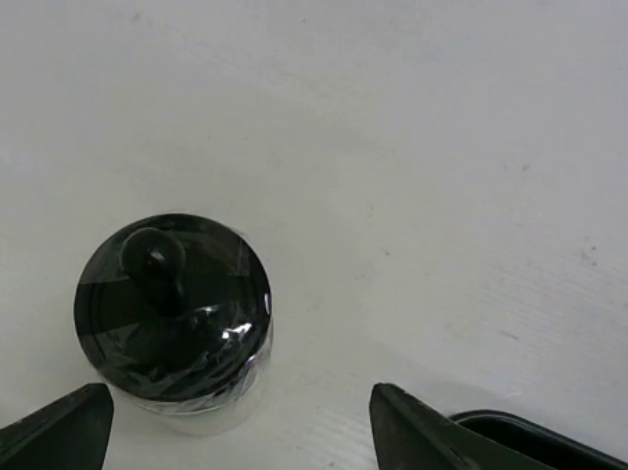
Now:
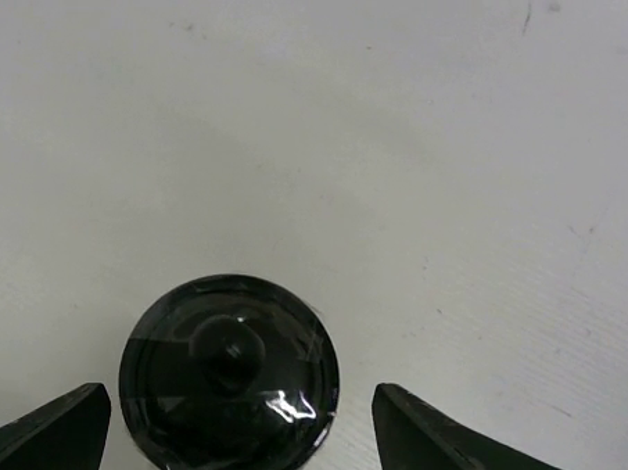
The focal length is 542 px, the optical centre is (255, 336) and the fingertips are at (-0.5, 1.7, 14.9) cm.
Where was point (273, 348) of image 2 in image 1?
[207, 271]
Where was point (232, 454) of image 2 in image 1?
[185, 365]
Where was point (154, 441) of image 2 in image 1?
[116, 368]
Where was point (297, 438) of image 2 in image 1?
[237, 344]
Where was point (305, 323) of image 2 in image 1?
[232, 245]
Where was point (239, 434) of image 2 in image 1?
[188, 348]
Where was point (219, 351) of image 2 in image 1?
[144, 257]
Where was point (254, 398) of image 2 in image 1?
[195, 314]
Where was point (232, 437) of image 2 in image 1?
[182, 351]
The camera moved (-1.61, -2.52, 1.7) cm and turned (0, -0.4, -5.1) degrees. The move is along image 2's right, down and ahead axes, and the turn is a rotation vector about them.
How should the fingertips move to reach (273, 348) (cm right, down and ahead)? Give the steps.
In image 1: (207, 271)
Lens distortion: small
Without the rotation = (207, 271) rotated by (0, 0.4, 5.1) degrees = (217, 267)
Shift in y = 267 − 348 = -81 px
Pixels from centre = 267 − 336 = -69 px
Depth = (focal length × move down − pixels from centre × move ahead) / shift = (542 × (-2.52) − (-69) × 1.7) / (-81) = (-1365.84 − (-117.3)) / (-81) = -1248.54 / (-81) = 15.4 cm
Right of the camera = (x − centre x) × depth / focal length = (273 − 255) × 15.4 / 542 = 0.5 cm
Down from the camera = (y − centre y) × depth / focal length = (348 − 336) × 15.4 / 542 = 0.3 cm
From the fingertips = (right, down, depth) − fingertips = (0.5, 0.3, 15.4) − (-0.5, 1.7, 14.9) = (1.0, -1.4, 0.5) cm
Between the fingers? maybe
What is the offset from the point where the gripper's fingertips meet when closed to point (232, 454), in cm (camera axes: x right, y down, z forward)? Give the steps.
In image 1: (185, 365)
Lens distortion: small
Without the rotation = (185, 365) rotated by (0, 0.4, 5.1) degrees = (187, 359)
Shift in y = 359 − 454 = -95 px
Pixels from centre = 359 − 336 = 23 px
Depth = (focal length × move down − pixels from centre × move ahead) / shift = (542 × (-2.52) − 23 × 1.7) / (-95) = (-1365.84 − 39.1) / (-95) = -1404.94 / (-95) = 14.8 cm
Right of the camera = (x − centre x) × depth / focal length = (232 − 255) × 14.8 / 542 = -0.6 cm
Down from the camera = (y − centre y) × depth / focal length = (454 − 336) × 14.8 / 542 = 3.2 cm
From the fingertips = (right, down, depth) − fingertips = (-0.6, 3.2, 14.8) − (-0.5, 1.7, 14.9) = (-0.1, 1.5, -0.1) cm
Between the fingers? yes
